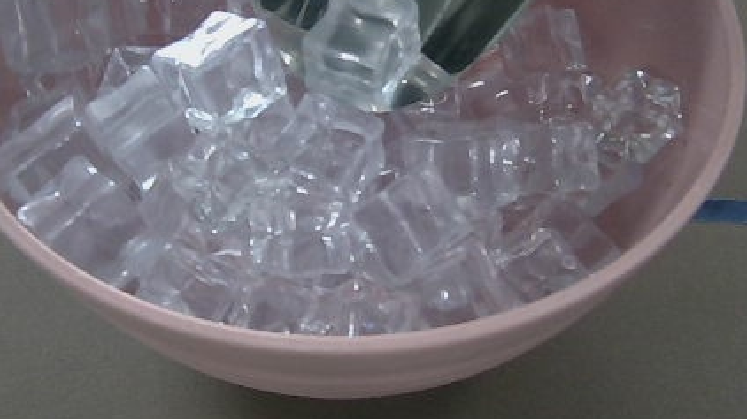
- Express the location of the ice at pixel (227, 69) relative to the camera as a 3D vector in centimeters, with the axes being x right, y down, z forward.
= (-3.7, -2.9, 21.7)
